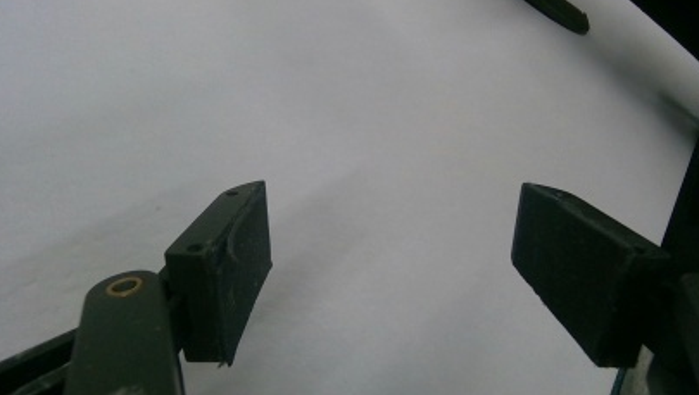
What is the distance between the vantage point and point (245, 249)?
0.083 metres

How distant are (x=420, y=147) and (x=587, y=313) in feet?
0.448

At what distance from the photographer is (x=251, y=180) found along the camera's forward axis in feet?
0.514

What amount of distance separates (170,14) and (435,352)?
7.81 inches

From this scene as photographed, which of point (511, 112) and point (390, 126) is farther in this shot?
point (511, 112)

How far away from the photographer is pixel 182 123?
0.517 feet

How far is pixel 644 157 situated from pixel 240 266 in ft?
1.105

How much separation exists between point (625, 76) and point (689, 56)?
0.177 meters

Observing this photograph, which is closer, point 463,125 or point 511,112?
point 463,125

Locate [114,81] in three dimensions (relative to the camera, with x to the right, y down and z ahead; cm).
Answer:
(-9.7, -4.8, 15.5)

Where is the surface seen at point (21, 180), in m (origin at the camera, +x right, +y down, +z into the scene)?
(-0.110, -0.006, 0.126)

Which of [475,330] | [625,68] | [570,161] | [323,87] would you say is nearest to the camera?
[475,330]

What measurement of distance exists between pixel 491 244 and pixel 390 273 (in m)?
0.062

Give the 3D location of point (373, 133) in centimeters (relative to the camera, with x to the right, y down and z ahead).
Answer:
(1.3, -3.3, 19.6)

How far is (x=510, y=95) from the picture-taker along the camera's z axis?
26.2 cm

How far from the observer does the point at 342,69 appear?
21.0 centimetres

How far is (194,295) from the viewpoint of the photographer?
68mm

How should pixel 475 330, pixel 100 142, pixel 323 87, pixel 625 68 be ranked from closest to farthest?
pixel 100 142 < pixel 475 330 < pixel 323 87 < pixel 625 68

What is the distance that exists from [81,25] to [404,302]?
0.599ft

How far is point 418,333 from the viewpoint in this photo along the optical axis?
0.152 m

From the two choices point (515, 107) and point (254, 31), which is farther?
point (515, 107)

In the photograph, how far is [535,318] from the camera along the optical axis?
17.9cm

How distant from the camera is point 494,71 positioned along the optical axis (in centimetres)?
26.9
